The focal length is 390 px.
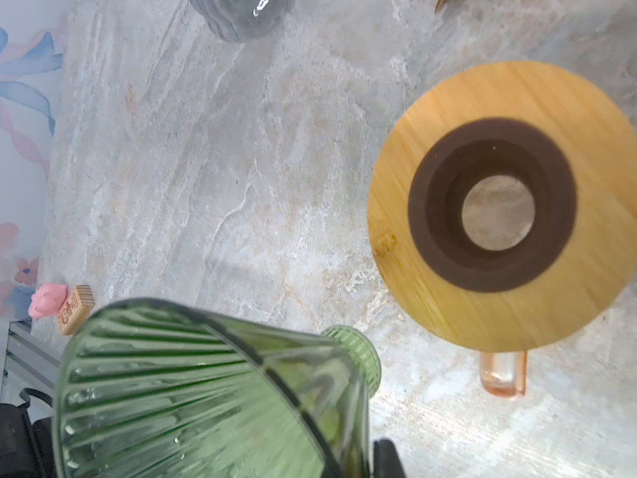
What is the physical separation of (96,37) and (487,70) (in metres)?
0.573

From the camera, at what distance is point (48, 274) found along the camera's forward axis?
59.2 cm

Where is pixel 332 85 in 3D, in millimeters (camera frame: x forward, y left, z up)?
(310, -12, 115)

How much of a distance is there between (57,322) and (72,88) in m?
0.300

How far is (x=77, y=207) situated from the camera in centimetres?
55.2

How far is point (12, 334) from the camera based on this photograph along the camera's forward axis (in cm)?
65.4

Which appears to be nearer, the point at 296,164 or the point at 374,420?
the point at 374,420

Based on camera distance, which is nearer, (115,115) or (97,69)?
(115,115)

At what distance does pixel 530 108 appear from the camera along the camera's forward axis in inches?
5.07

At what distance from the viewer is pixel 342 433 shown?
77 millimetres

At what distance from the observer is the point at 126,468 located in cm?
11.8

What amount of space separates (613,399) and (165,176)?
0.429 metres

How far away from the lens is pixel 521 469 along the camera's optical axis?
8.30 inches

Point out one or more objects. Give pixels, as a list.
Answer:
- wooden lid (508, 206)
- green dripper (197, 445)

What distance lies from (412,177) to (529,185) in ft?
0.148

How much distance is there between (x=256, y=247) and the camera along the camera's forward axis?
0.349 m

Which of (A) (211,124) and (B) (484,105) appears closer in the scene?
(B) (484,105)

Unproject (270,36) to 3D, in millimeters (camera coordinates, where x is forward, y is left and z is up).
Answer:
(354, 41, 170)
